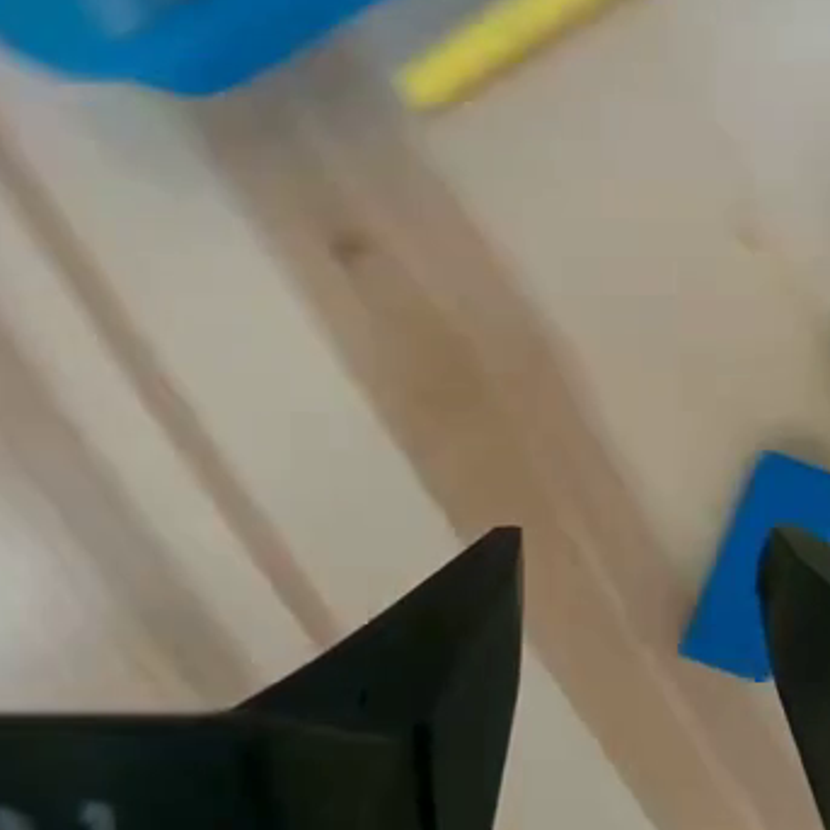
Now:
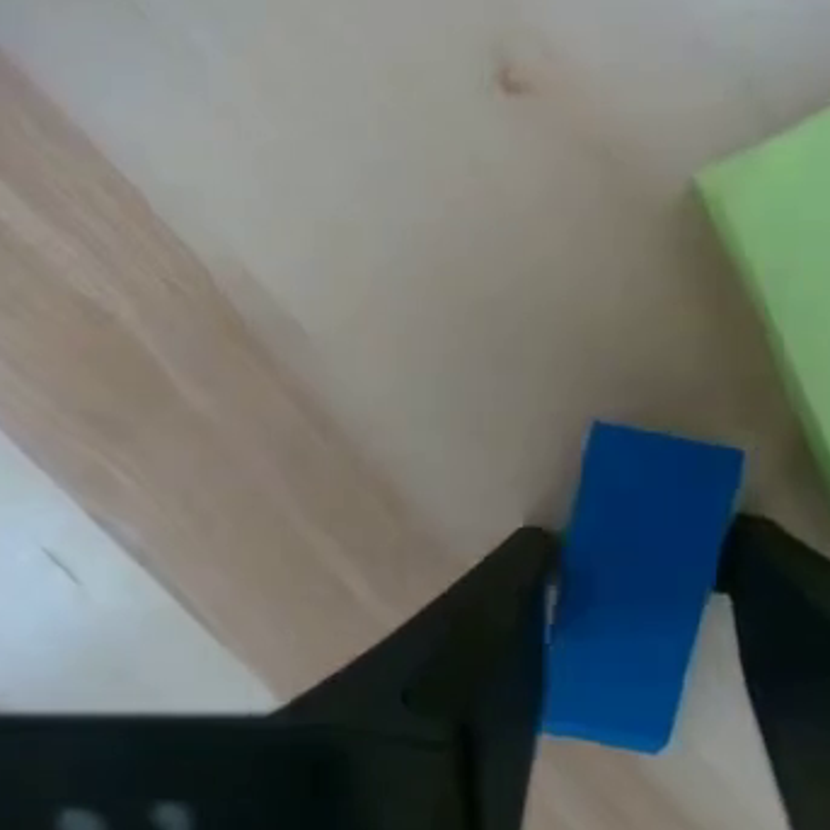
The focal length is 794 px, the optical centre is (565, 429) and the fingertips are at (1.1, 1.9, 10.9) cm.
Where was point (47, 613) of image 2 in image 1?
[365, 519]
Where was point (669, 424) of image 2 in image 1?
[805, 459]
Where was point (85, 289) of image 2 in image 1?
[457, 325]
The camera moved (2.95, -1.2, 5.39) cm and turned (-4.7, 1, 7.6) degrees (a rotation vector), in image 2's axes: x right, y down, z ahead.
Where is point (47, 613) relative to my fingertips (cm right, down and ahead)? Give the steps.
In image 1: (365, 519)
Lens distortion: small
Without the rotation = (365, 519) rotated by (4.7, -1, -7.6) degrees = (361, 480)
Shift in x = 361 - 47 = 314 px
Pixels from centre = 361 - 565 = -204 px
Depth = (focal length * move right - pixels from centre * move ahead) / shift = (794 * 2.95 - (-204) * 5.39) / 314 = (2342.3 - (-1099.56)) / 314 = 3441.86 / 314 = 11.0 cm
Right of the camera = (x - centre x) * depth / focal length = (47 - 565) * 11.0 / 794 = -7.2 cm
Down from the camera = (y - centre y) * depth / focal length = (613 - 429) * 11.0 / 794 = 2.5 cm
From the fingertips = (right, down, depth) - fingertips = (-7.2, 2.5, 11.0) - (1.1, 1.9, 10.9) = (-8.3, 0.6, 0.1) cm
If I closed now, would that point be between the fingertips? no
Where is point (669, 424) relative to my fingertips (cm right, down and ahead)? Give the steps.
In image 1: (805, 459)
Lens distortion: small
Without the rotation = (805, 459) rotated by (4.7, -1, -7.6) degrees = (788, 363)
Shift in x = 788 - 669 = 119 px
Pixels from centre = 788 - 565 = 223 px
Depth = (focal length * move right - pixels from centre * move ahead) / shift = (794 * 2.95 - 223 * 5.39) / 119 = (2342.3 - 1201.97) / 119 = 1140.33 / 119 = 9.6 cm
Right of the camera = (x - centre x) * depth / focal length = (669 - 565) * 9.6 / 794 = 1.3 cm
Down from the camera = (y - centre y) * depth / focal length = (424 - 429) * 9.6 / 794 = -0.1 cm
From the fingertips = (right, down, depth) - fingertips = (1.3, -0.1, 9.6) - (1.1, 1.9, 10.9) = (0.2, -2.0, -1.3) cm
If I closed now, would that point be between the fingertips? no
